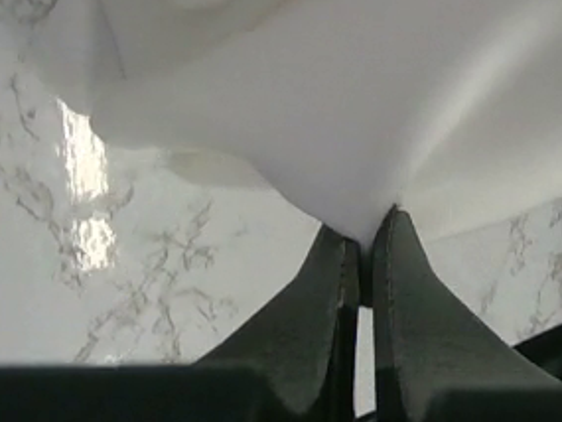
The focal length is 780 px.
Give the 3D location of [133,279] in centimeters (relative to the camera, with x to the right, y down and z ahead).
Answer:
(-5.8, 2.6, 32.2)

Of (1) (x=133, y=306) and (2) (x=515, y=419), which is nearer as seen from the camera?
(2) (x=515, y=419)

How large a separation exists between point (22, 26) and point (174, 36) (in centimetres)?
5.1

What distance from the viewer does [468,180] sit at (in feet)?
0.55

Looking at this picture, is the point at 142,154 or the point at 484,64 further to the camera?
the point at 142,154

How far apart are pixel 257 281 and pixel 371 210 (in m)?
0.22

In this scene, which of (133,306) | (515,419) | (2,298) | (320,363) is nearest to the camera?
(515,419)

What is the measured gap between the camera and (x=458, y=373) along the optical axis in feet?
0.24

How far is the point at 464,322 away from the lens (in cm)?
8.9

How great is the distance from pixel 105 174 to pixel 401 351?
0.23m

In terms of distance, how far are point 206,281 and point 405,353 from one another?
26.5 cm

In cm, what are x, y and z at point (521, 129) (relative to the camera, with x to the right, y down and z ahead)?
(5.5, -1.8, 17.1)

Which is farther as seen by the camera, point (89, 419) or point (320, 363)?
point (320, 363)

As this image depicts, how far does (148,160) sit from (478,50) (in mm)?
164

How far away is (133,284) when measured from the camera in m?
0.32

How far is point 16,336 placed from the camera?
306mm

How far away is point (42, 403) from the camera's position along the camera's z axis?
0.04m

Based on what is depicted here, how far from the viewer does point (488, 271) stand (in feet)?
1.46

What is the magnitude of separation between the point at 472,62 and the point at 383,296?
0.09m

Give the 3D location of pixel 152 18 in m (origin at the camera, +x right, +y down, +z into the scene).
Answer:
(-0.045, -0.068, 0.275)

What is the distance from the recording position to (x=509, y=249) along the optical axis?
44.7cm

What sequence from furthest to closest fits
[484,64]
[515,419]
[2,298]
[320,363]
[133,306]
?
[133,306], [2,298], [484,64], [320,363], [515,419]

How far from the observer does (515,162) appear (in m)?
0.17
